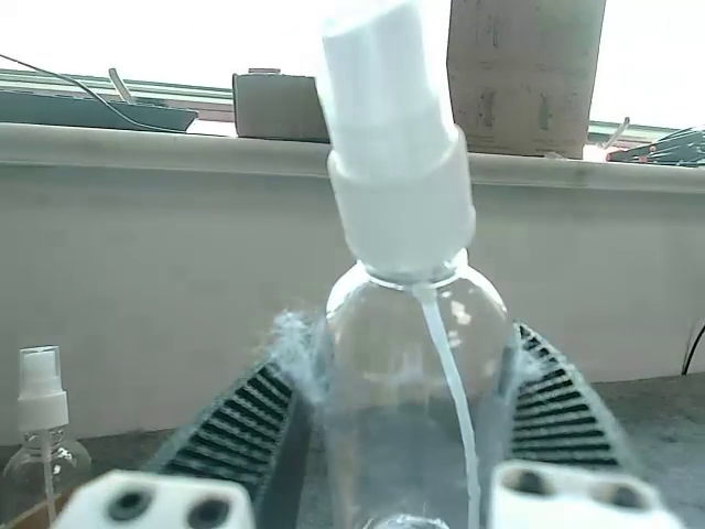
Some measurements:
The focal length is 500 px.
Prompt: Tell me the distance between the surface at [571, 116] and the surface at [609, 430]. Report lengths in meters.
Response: around 0.567 m

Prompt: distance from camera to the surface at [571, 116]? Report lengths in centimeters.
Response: around 57.5 cm

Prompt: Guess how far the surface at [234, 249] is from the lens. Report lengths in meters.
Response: around 0.456 m

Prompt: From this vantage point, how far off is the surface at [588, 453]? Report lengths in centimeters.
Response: around 8.3 cm

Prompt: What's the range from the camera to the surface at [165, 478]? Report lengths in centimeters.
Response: around 7.9 cm

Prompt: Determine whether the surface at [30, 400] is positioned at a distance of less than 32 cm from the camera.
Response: yes

